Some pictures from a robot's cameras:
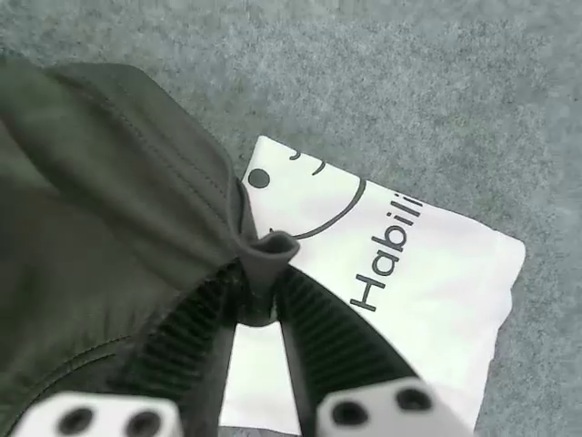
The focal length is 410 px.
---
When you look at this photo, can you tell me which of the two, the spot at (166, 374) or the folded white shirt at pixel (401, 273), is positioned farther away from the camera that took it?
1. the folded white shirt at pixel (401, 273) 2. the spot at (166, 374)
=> 1.
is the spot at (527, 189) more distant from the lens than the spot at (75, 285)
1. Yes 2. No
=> 1.
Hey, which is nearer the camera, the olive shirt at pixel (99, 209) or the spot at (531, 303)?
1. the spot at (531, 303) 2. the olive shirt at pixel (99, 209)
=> 2.
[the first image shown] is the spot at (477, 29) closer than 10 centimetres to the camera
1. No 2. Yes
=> 1.
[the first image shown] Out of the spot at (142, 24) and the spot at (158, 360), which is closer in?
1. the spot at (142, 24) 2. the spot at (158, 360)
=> 2.
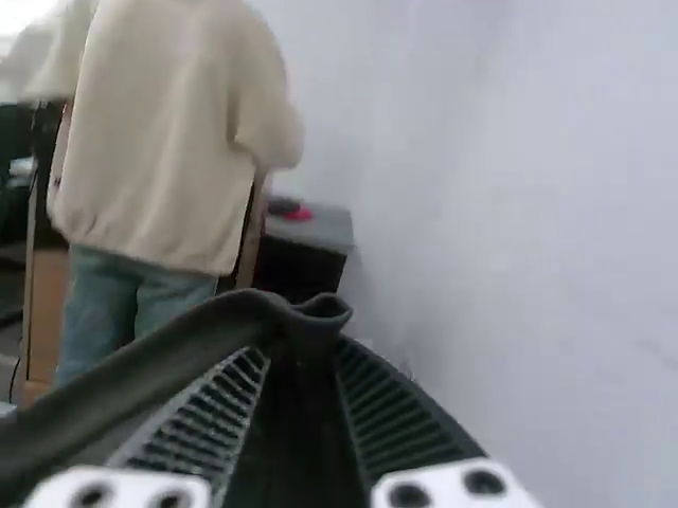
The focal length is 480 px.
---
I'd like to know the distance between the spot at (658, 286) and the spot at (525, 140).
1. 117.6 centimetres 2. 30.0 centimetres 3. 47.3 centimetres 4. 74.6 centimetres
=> 3.
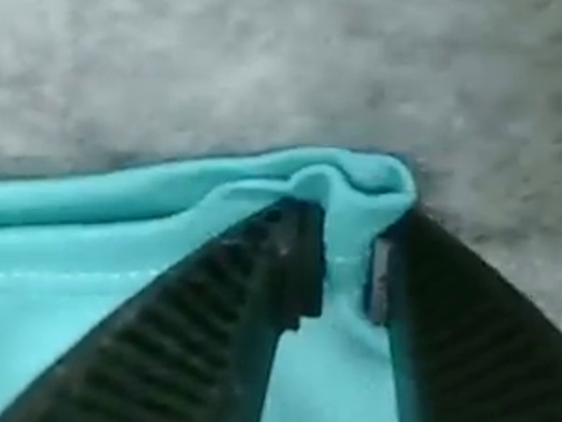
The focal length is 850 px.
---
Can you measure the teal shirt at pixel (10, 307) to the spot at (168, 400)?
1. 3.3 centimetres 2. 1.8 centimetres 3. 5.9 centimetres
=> 3.
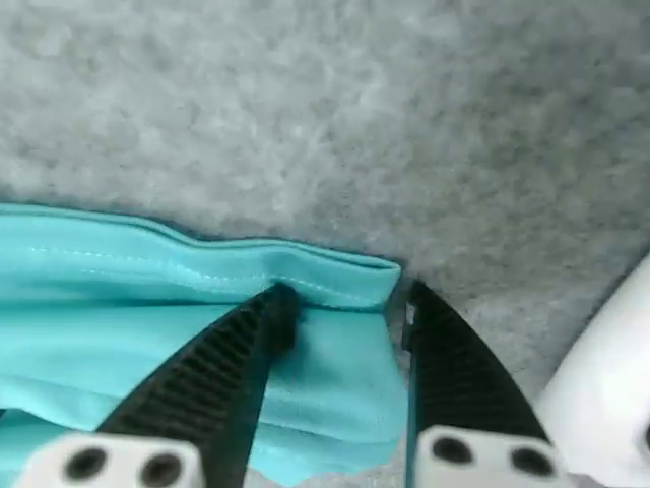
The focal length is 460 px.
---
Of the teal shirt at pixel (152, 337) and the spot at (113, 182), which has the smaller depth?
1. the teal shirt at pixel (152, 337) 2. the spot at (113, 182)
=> 2.
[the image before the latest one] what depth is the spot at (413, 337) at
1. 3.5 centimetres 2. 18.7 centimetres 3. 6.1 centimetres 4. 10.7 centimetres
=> 4.
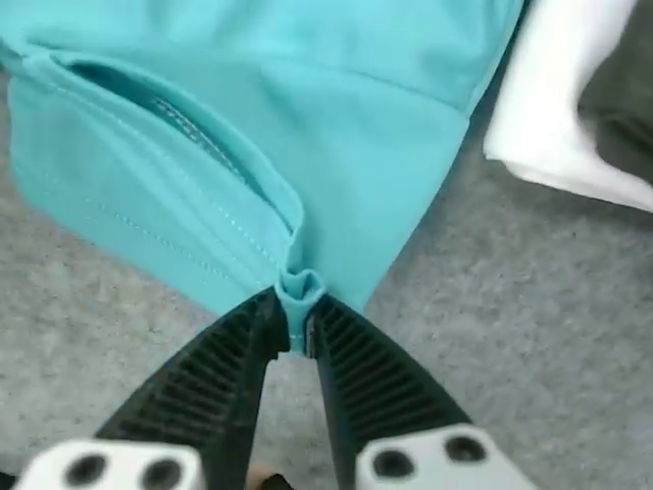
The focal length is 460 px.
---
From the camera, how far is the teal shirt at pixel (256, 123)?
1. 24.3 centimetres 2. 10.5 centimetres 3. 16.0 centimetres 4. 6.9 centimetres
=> 3.
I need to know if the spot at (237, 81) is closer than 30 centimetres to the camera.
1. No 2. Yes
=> 2.
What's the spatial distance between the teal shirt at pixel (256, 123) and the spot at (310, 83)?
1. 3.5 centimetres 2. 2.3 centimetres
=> 2.
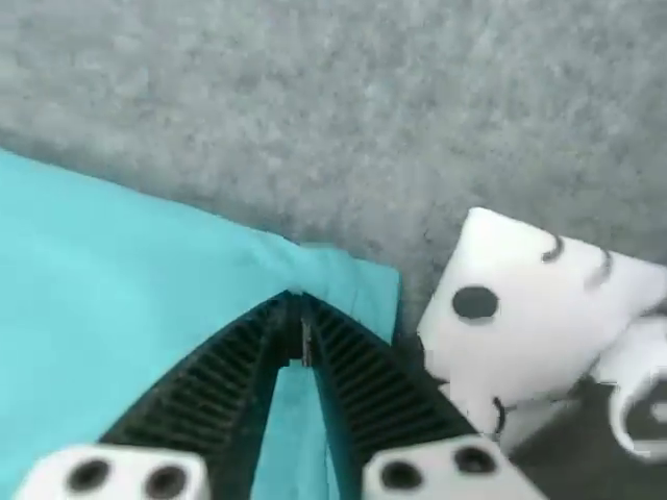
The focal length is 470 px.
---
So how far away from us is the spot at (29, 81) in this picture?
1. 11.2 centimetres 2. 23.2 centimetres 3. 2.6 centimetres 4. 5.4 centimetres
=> 1.
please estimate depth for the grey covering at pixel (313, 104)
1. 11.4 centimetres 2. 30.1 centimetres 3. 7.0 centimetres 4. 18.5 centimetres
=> 1.
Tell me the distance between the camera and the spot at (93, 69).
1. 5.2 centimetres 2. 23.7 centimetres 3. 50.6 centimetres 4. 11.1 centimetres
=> 4.
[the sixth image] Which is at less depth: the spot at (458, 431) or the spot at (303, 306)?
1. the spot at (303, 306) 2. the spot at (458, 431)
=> 2.
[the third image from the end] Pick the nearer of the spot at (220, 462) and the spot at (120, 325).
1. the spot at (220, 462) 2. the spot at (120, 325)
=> 1.
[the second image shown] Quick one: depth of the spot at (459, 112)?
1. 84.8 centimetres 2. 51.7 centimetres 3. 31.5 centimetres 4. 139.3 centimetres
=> 4.
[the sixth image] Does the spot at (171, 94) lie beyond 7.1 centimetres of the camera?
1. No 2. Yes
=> 2.
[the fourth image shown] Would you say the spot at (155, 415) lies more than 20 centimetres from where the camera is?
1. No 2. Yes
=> 1.
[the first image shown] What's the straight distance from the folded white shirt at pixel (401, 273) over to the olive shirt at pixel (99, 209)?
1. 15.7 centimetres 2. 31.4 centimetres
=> 1.
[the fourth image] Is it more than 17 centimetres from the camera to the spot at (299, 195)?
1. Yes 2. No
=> 2.
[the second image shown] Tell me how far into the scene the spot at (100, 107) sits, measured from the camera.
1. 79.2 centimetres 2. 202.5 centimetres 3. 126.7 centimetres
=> 1.
